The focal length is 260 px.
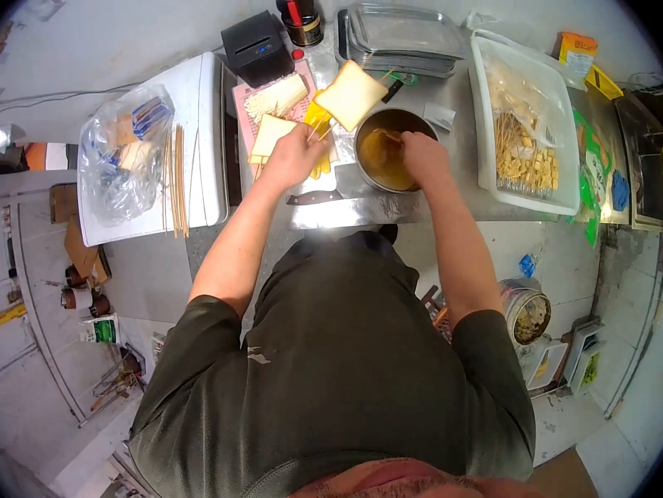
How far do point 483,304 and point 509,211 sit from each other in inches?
15.42

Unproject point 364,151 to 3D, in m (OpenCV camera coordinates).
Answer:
(0.079, -0.225, 0.561)

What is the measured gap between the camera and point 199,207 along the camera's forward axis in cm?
58.7

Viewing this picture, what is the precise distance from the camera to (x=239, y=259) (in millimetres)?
346

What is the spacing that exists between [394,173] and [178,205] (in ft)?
1.817

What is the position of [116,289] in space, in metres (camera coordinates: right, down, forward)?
(-1.776, 0.321, 1.536)

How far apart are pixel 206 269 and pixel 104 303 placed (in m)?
2.131

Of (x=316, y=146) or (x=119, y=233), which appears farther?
(x=119, y=233)

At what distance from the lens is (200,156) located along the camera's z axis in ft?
1.837

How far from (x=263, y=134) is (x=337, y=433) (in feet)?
1.848

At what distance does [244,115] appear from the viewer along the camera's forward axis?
1.858 ft

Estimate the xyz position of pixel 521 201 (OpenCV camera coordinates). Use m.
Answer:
(0.426, -0.108, 0.448)

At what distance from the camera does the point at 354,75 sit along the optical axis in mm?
332

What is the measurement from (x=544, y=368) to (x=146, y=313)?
10.778ft

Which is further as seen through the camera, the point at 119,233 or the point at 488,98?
the point at 119,233

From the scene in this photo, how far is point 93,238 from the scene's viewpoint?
60.7 centimetres

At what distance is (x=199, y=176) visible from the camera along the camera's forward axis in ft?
1.868

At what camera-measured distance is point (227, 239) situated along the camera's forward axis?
0.347 meters

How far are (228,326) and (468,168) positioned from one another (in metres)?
0.618

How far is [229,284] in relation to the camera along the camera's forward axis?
0.333 metres
